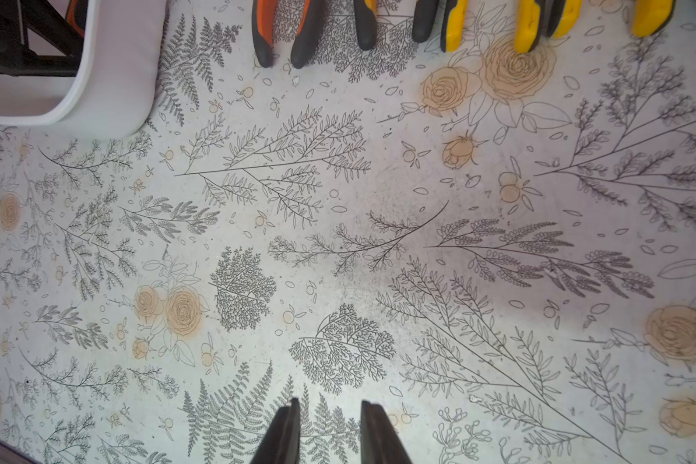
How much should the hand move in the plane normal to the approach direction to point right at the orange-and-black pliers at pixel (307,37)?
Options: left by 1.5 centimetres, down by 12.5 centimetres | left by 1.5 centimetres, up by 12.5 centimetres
left by 1.5 centimetres, up by 12.5 centimetres
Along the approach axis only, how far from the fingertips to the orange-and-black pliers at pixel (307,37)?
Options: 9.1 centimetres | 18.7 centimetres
18.7 centimetres
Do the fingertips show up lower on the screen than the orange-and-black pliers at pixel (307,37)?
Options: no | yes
yes
